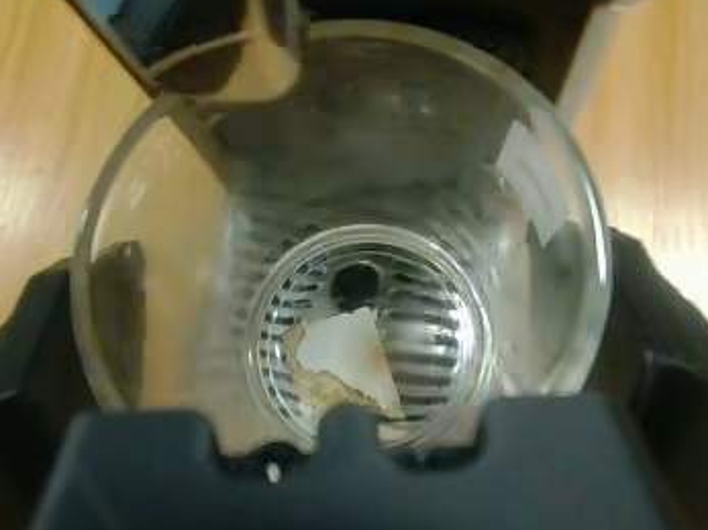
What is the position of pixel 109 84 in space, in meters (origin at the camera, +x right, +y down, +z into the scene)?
(-0.096, -0.071, 0.238)

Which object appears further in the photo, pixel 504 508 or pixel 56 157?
pixel 56 157

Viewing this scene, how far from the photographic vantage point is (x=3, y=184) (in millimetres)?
229

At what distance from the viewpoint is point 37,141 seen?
23.4cm

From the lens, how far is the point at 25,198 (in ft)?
0.741

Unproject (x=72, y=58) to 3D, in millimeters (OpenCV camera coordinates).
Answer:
(-114, -84, 244)

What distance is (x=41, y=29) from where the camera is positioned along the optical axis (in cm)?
25.1

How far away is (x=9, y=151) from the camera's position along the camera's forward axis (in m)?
0.234

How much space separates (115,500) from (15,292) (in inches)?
7.54

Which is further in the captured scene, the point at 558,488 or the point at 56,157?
the point at 56,157

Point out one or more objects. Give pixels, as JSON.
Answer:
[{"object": "coffee", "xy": [343, 355]}]

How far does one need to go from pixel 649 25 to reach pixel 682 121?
0.129 ft

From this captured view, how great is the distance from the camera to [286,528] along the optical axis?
0.048m

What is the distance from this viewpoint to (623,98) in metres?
0.211

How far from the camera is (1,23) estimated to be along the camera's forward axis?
0.837 feet

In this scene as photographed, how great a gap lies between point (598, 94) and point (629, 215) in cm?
4.5

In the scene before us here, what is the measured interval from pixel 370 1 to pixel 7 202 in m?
0.193
